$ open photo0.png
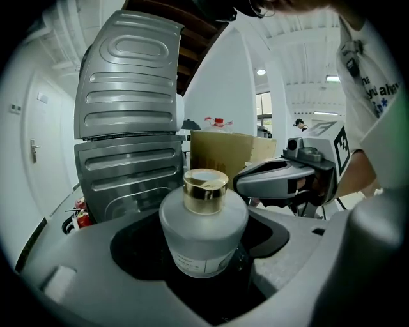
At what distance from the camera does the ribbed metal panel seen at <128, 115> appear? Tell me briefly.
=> Approximately 30.5cm.
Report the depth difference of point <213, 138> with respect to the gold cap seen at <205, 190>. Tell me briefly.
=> Roughly 54.7cm.
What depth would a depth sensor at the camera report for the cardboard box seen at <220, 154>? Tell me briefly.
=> The depth is 58.5cm.
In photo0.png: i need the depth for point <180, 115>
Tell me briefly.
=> It's roughly 49.0cm from the lens.
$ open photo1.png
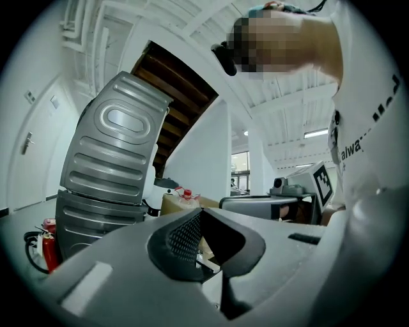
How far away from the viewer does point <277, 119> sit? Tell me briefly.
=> I'd say 169.1cm.
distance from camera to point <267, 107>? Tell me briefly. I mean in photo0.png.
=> Estimated at 472.3cm.
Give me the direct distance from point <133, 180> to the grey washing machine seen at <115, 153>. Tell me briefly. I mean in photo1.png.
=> ~17.9cm
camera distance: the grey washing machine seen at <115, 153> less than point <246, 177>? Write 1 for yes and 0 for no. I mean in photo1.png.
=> 1
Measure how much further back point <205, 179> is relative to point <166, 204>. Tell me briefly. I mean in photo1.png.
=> Point <205, 179> sits 49.9cm further back.
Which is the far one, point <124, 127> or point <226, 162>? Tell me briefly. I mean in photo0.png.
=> It would be point <226, 162>.
